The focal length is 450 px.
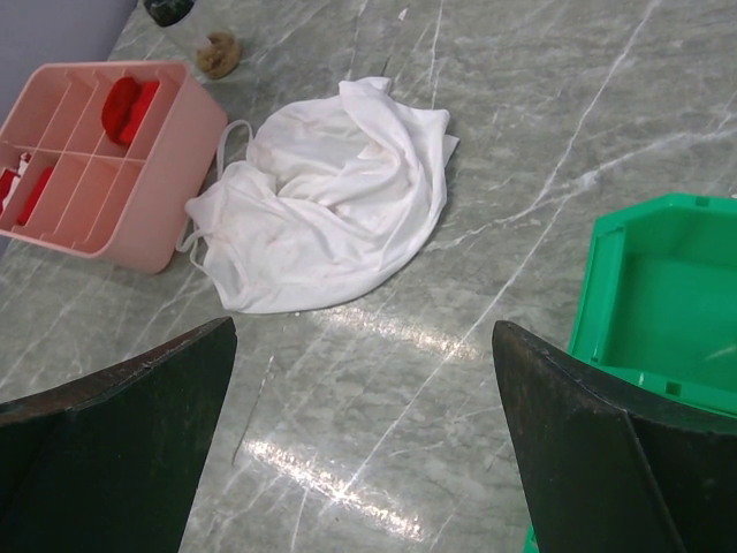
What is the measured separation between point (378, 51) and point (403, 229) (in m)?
0.233

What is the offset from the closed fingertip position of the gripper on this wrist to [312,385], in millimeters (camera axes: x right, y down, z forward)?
(-52, 81, 254)

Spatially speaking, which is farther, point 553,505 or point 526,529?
point 526,529

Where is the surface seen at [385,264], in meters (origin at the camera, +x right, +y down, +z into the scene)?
(0.007, -0.009, 0.406)

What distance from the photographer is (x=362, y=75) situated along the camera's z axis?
1.647ft

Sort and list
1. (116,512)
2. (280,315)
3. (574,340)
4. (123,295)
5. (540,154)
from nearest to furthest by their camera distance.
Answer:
1. (116,512)
2. (574,340)
3. (540,154)
4. (280,315)
5. (123,295)

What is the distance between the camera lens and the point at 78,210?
0.518 m

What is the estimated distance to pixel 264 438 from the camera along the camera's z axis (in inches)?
15.93

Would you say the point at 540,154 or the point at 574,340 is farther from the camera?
the point at 540,154

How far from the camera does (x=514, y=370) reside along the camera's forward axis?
126 mm

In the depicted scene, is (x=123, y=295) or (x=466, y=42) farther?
(x=123, y=295)

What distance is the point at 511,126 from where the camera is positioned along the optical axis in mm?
414

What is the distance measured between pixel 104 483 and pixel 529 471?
0.094 m

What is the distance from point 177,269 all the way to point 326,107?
0.798ft

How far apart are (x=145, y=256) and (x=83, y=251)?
64 millimetres

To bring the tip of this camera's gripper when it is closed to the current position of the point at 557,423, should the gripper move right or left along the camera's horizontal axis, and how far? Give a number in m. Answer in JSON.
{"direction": "right", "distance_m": 0.043}

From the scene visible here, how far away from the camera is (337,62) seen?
521mm

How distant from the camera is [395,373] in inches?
14.95

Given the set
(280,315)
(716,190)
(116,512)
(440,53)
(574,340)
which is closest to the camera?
(116,512)

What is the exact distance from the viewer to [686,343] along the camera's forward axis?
31.0 centimetres

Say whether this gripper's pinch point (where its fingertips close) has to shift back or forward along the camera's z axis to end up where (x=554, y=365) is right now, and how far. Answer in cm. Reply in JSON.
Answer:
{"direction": "back", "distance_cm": 4.9}

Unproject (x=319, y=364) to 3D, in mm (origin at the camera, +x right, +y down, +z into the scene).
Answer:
(-52, 81, 408)

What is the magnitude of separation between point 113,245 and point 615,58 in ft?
1.644

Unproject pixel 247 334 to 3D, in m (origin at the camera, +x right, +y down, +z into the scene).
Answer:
(-0.128, 0.060, 0.446)

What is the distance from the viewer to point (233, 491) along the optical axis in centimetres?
39.9

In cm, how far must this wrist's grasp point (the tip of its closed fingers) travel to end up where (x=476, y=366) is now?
23.2

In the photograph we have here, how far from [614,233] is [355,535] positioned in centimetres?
29.7
